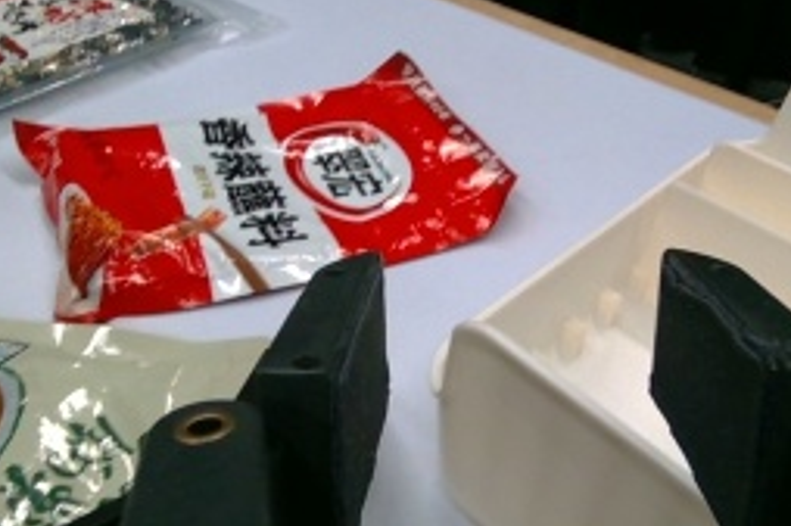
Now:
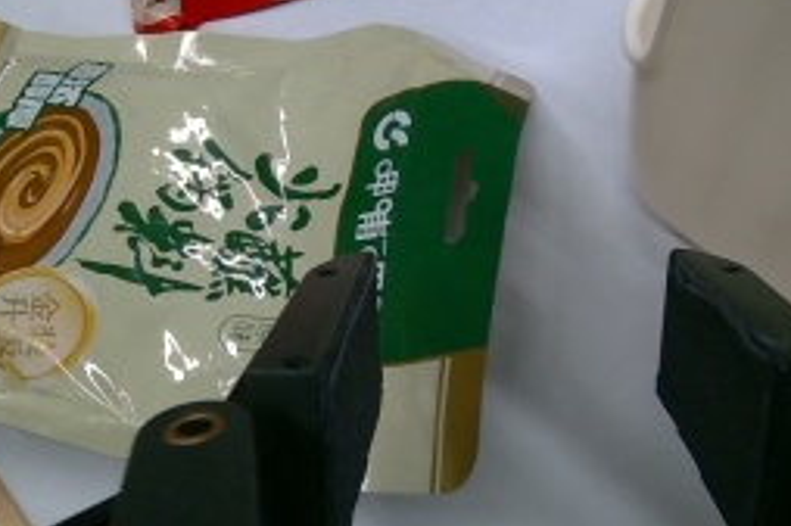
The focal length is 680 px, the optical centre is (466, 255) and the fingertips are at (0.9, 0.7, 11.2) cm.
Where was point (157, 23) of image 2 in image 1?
[77, 316]
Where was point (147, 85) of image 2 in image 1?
[57, 366]
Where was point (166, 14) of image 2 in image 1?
[86, 309]
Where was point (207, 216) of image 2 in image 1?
[85, 483]
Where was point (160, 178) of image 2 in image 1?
[50, 448]
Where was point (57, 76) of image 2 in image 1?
out of view
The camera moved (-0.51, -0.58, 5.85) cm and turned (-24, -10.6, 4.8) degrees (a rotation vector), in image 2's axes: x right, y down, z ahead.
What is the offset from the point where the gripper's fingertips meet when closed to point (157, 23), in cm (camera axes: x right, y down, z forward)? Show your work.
In image 1: (77, 316)
Lens distortion: small
With the camera's turn undone = (77, 316) rotated by (24, 10.6, -4.8) degrees = (213, 56)
Parallax in x = 213 - 157 = 56 px
Pixels from centre = 213 - 466 = -253 px
Depth = (focal length * move right - pixels from centre * move ahead) / parallax = (680 * (-0.51) - (-253) * 5.85) / 56 = (-346.8 - (-1480.05)) / 56 = 1133.25 / 56 = 20.2 cm
Right of the camera ≈ -9.3 cm
Down from the camera ≈ -7.0 cm
From the fingertips = (right, down, depth) - fingertips = (-9.3, -7.0, 20.2) - (0.9, 0.7, 11.2) = (-10.2, -7.7, 9.0) cm
Would closing now pinch that exact spot? no
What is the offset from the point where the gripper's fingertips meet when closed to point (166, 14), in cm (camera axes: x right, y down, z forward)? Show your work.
In image 1: (86, 309)
Lens distortion: small
With the camera's turn undone = (86, 309) rotated by (24, 10.6, -4.8) degrees = (219, 48)
Parallax in x = 219 - 166 = 53 px
Pixels from centre = 219 - 466 = -247 px
Depth = (focal length * move right - pixels from centre * move ahead) / parallax = (680 * (-0.51) - (-247) * 5.85) / 53 = (-346.8 - (-1444.95)) / 53 = 1098.15 / 53 = 20.7 cm
Right of the camera ≈ -9.2 cm
Down from the camera ≈ -7.4 cm
From the fingertips = (right, down, depth) - fingertips = (-9.2, -7.4, 20.7) - (0.9, 0.7, 11.2) = (-10.1, -8.1, 9.5) cm
Would closing now pinch that exact spot? no
